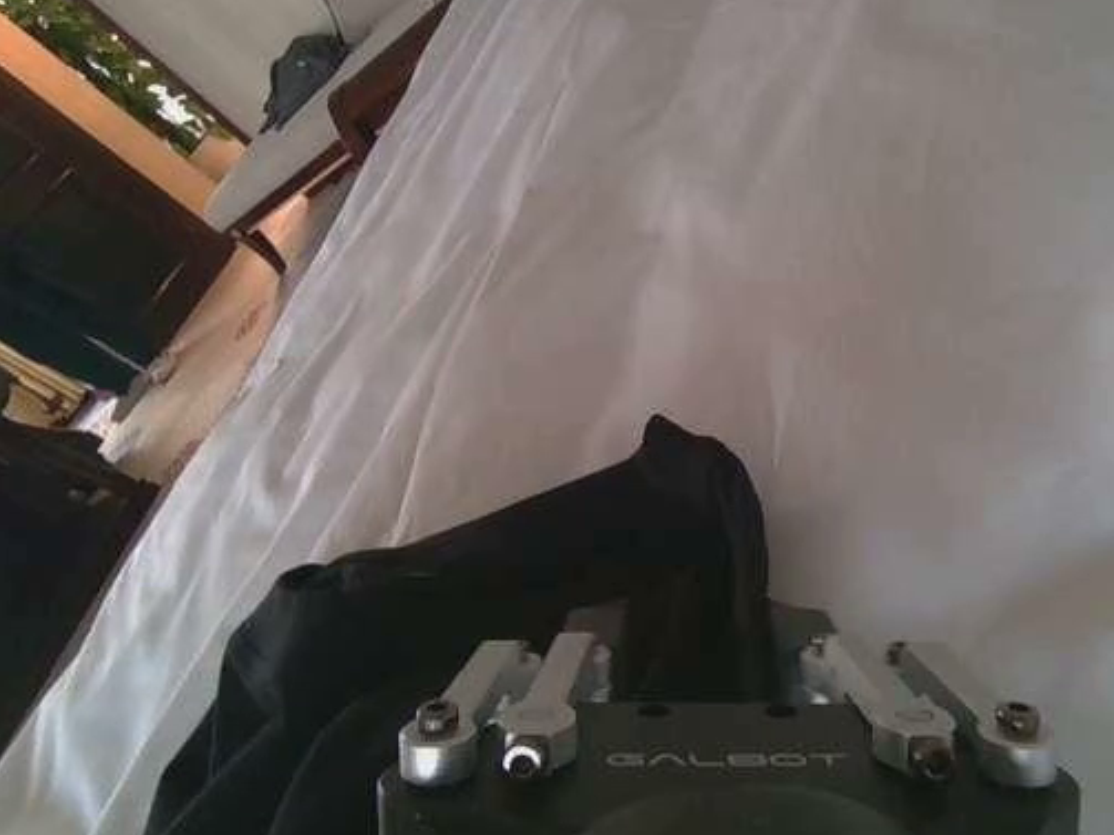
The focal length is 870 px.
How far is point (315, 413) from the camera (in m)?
0.500
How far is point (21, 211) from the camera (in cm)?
396.4
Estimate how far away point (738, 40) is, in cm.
42.5
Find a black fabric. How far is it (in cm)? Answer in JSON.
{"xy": [302, 69], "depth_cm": 329.9}
